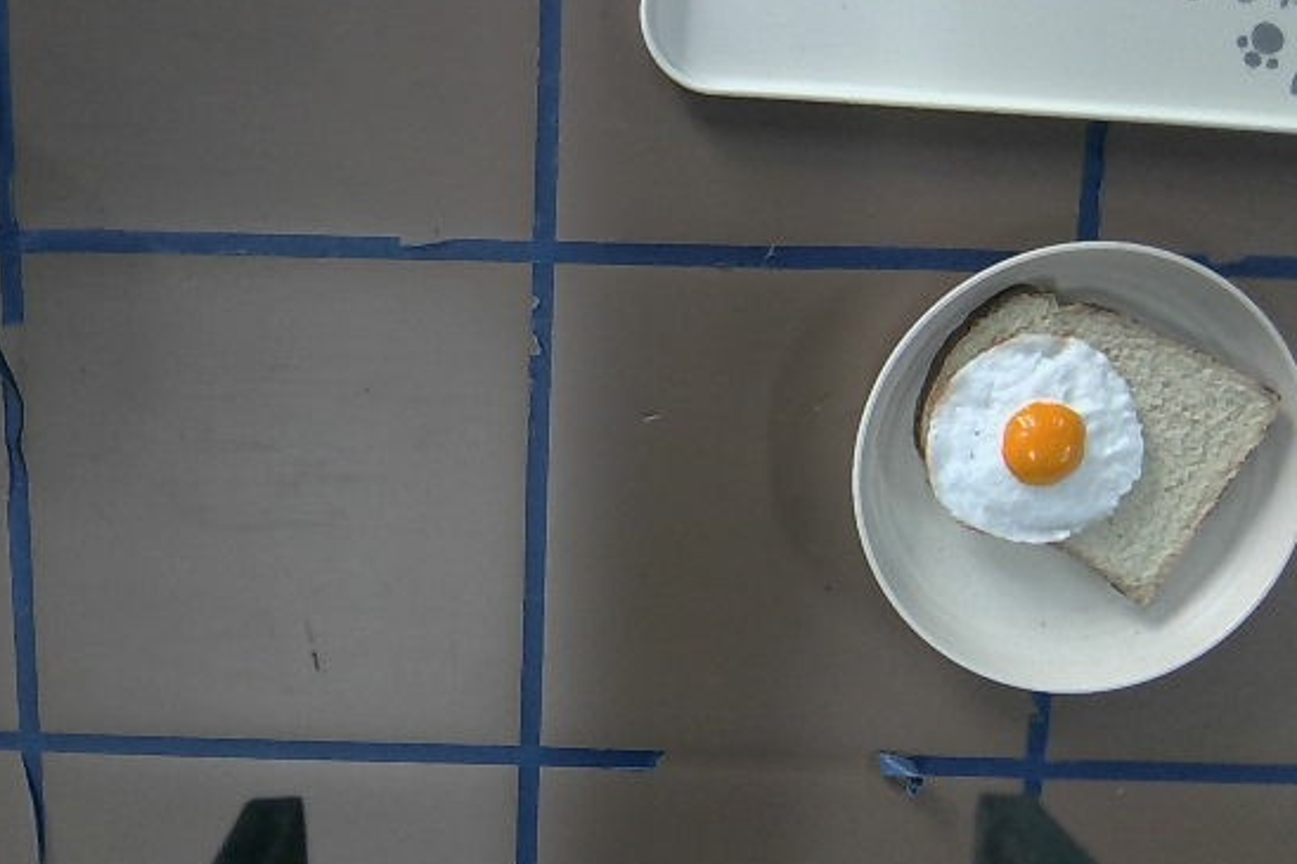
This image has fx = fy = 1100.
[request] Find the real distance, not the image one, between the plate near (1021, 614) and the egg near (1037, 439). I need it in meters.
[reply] Straight line: 0.092 meters.
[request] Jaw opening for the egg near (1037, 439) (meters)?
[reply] Probably around 0.093 meters.
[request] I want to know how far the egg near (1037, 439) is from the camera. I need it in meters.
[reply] Roughly 0.465 meters from the viewpoint.
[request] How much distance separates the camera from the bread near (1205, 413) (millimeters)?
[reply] Looks like 475 millimeters.
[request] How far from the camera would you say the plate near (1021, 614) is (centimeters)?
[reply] The plate near (1021, 614) sits about 50.7 centimeters away.
